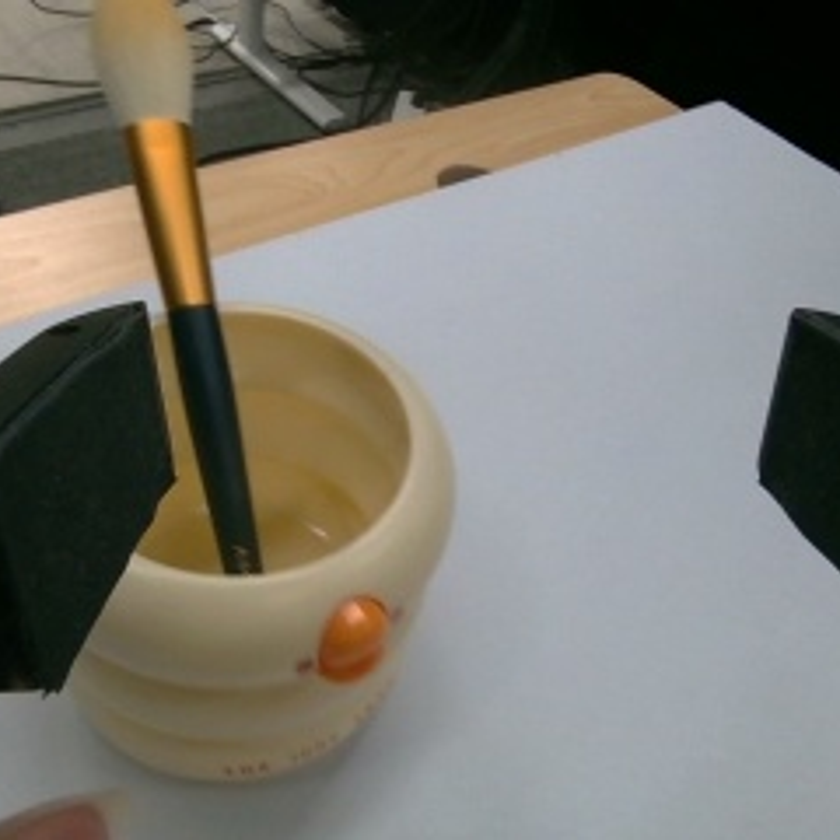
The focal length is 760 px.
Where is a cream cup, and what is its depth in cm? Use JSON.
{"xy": [236, 670], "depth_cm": 14.9}
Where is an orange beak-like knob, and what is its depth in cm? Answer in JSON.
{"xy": [355, 638], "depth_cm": 15.1}
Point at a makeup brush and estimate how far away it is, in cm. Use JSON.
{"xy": [141, 50], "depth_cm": 17.8}
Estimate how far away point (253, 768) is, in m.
0.197
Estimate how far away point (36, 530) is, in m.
0.072
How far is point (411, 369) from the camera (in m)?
0.340
